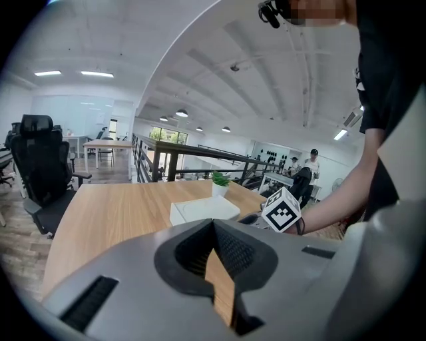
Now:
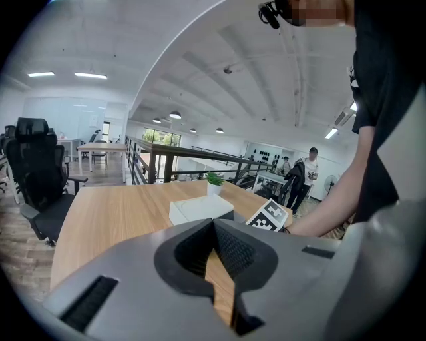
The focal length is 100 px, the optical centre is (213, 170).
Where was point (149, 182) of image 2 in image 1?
[153, 180]
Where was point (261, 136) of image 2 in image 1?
[269, 135]
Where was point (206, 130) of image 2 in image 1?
[212, 129]
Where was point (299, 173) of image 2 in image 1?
[308, 175]
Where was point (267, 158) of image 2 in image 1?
[274, 159]
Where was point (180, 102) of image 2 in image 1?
[186, 100]
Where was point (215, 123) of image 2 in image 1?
[222, 122]
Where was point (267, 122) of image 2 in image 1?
[275, 121]
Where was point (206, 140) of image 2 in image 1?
[212, 139]
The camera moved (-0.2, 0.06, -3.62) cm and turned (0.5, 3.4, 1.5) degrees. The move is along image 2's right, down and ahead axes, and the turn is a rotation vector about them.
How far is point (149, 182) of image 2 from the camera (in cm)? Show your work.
Same point in image 1: (153, 180)
Lens distortion: too large to triangulate
Depth by eye ≈ 75.9 cm
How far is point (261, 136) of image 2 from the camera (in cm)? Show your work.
Same point in image 1: (269, 135)
Lens distortion: too large to triangulate
Depth by eye ≈ 522.3 cm
